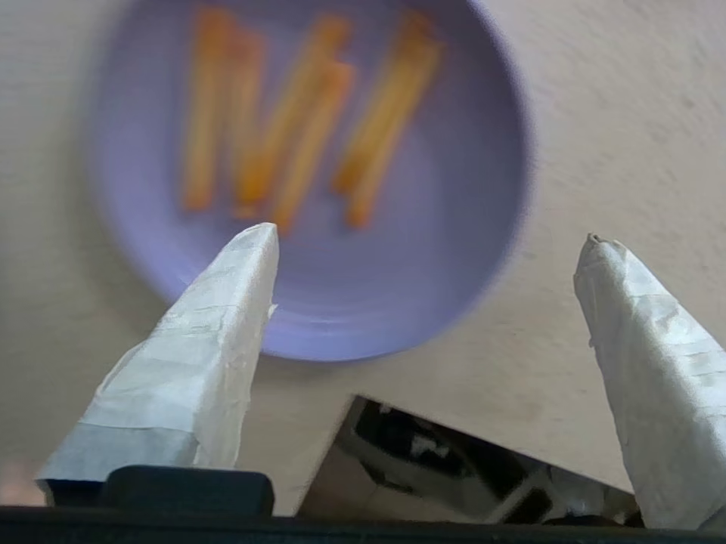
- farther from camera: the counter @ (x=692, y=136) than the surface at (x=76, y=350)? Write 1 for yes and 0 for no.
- 0
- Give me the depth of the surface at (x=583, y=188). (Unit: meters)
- 0.235 m.
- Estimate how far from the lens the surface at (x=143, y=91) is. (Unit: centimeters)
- 21.7 cm.
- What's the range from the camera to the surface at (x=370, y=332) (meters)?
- 0.264 m.
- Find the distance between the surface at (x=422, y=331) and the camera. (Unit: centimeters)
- 25.4 cm.
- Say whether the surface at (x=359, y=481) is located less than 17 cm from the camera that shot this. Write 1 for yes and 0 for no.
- 0
